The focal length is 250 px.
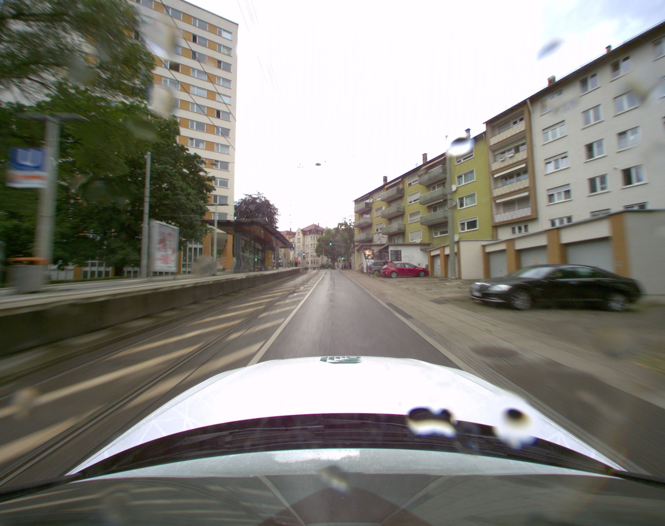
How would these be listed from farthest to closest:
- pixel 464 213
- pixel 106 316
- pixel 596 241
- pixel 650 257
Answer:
1. pixel 464 213
2. pixel 596 241
3. pixel 650 257
4. pixel 106 316

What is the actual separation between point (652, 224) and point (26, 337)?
19.4 meters

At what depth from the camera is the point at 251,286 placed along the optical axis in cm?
1479

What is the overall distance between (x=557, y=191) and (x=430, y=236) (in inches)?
542

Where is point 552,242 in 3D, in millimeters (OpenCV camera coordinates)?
(11740, -1005, 13550)

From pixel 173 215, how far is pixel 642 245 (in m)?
30.3

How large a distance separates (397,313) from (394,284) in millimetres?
9103

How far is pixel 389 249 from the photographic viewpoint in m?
33.5

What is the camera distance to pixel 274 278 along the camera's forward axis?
867 inches

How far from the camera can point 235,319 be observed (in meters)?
6.58

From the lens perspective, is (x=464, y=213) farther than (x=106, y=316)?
Yes

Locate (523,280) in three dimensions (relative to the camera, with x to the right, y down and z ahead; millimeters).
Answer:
(5860, 584, 7831)

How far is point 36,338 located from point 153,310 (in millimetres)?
2796

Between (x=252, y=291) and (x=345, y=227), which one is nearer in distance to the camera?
(x=252, y=291)

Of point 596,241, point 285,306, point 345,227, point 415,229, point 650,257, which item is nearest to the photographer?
point 285,306

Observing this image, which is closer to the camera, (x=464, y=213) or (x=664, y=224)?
(x=664, y=224)

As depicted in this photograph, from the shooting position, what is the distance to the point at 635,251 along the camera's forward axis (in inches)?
398

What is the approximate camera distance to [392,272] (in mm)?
23552

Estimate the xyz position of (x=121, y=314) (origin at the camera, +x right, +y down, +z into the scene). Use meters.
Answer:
(-5.27, 1.27, 6.09)

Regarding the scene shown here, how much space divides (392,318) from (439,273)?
1700 cm

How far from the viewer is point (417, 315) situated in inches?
274

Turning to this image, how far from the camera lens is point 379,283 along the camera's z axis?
17739 mm

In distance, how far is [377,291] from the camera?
13.0 metres
